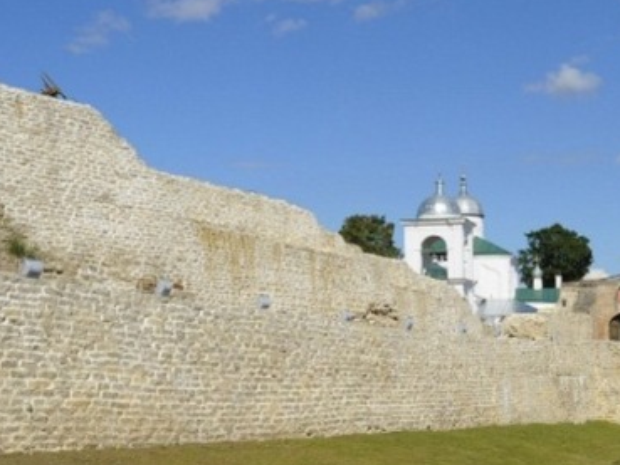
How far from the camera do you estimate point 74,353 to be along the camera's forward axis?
54.5 feet

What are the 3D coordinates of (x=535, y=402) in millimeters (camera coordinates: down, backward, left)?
(4801, -33874, -6373)

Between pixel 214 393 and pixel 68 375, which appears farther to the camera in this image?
pixel 214 393

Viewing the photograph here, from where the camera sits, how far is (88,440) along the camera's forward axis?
16.5 metres

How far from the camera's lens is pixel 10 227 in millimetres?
21843

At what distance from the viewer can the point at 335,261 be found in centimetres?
3180

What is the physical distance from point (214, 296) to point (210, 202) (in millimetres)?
2715

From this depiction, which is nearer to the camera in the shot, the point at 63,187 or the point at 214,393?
the point at 214,393

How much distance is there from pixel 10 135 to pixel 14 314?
25.4 feet

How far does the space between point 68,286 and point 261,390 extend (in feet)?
17.3

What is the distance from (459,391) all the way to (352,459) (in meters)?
9.74

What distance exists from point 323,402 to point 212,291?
523 centimetres

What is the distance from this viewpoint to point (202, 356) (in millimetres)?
19417

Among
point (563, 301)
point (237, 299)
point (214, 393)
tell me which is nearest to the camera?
point (214, 393)

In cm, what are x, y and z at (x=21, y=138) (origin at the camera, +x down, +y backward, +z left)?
(-180, -2285, 551)

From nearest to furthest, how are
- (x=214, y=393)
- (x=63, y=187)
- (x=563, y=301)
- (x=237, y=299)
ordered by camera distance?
(x=214, y=393)
(x=63, y=187)
(x=237, y=299)
(x=563, y=301)

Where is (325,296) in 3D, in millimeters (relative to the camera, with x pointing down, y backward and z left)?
(1652, -31010, -393)

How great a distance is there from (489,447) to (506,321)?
1630cm

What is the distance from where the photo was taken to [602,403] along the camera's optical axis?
3769cm

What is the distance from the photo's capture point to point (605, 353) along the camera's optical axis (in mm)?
39032

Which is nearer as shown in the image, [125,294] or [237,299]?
[125,294]

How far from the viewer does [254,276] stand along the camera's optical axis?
28863 mm

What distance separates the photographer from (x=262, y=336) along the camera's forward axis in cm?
2129
